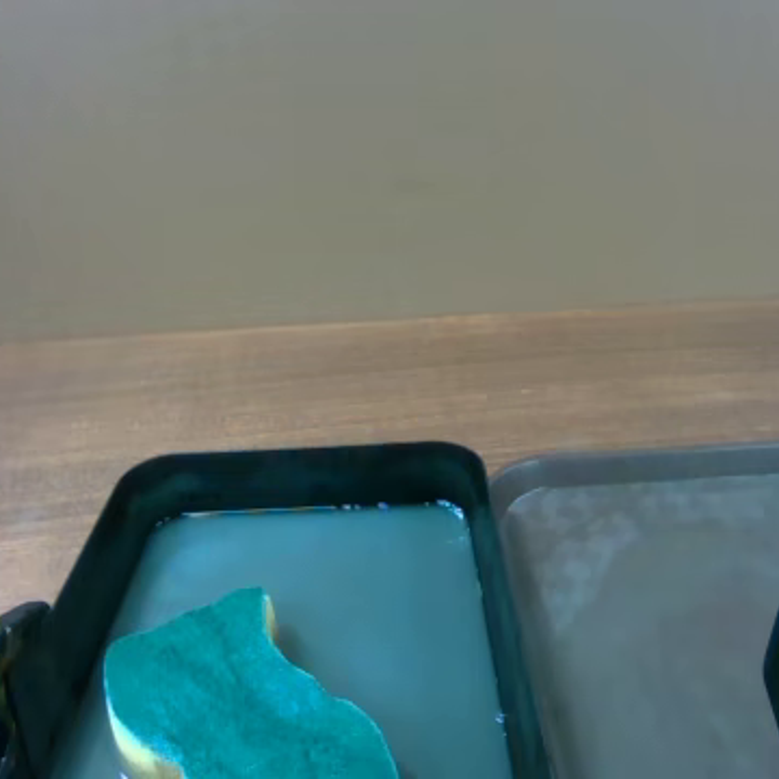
The gripper's remaining advance to be level with the sponge is 98 millimeters.
The sideways correction needed to align the end effector with the sponge is 67 millimeters to the left.
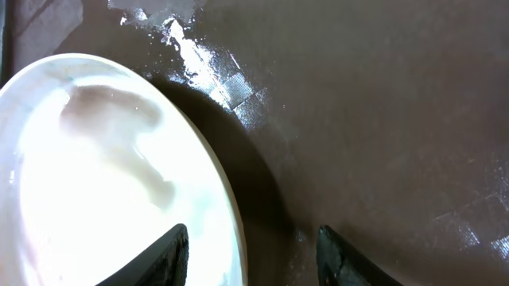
The gripper's remaining advance to be level with the white plate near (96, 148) is 47 millimeters.
The sideways correction needed to align the end effector with the white plate is 81 millimeters to the left.
